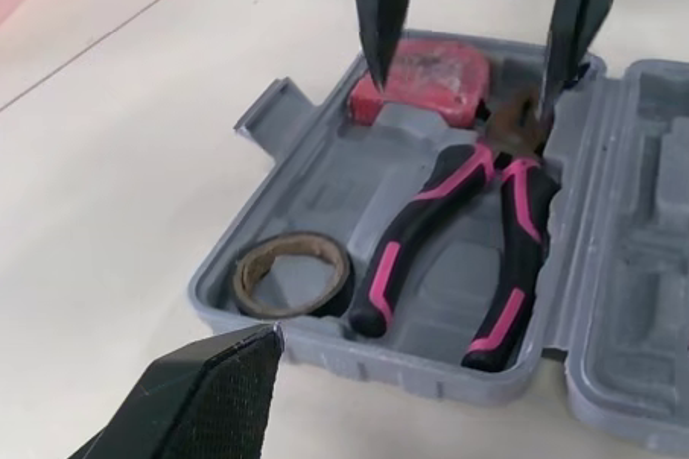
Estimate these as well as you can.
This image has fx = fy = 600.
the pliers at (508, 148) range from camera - 255 millimeters
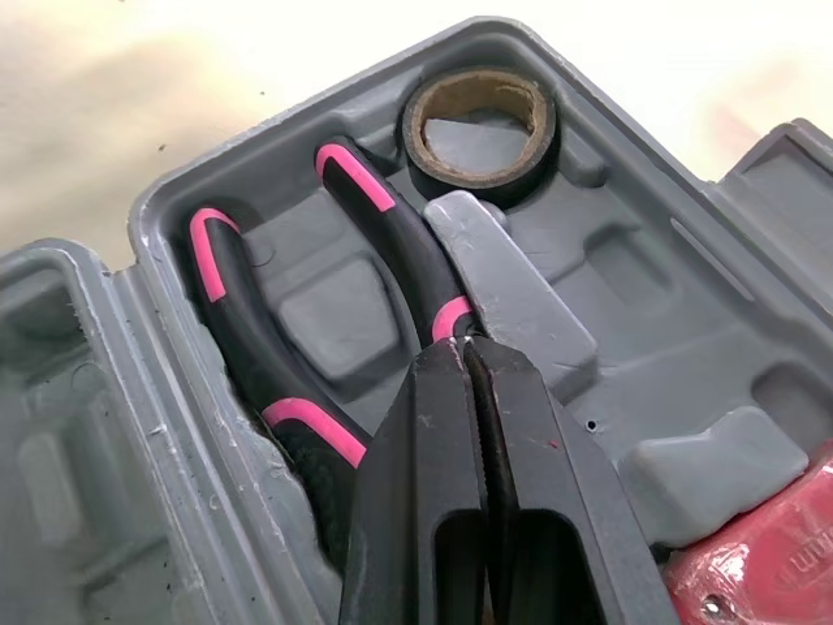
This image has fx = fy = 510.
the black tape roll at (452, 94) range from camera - 143 millimeters
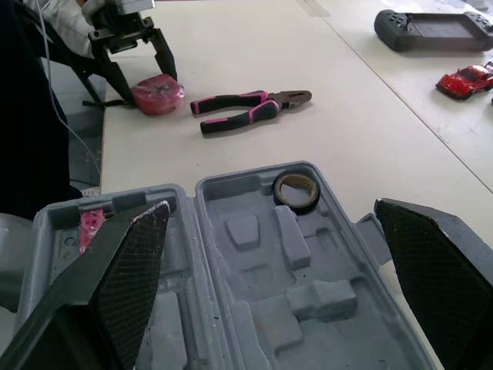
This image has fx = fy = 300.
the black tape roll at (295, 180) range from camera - 293 millimeters
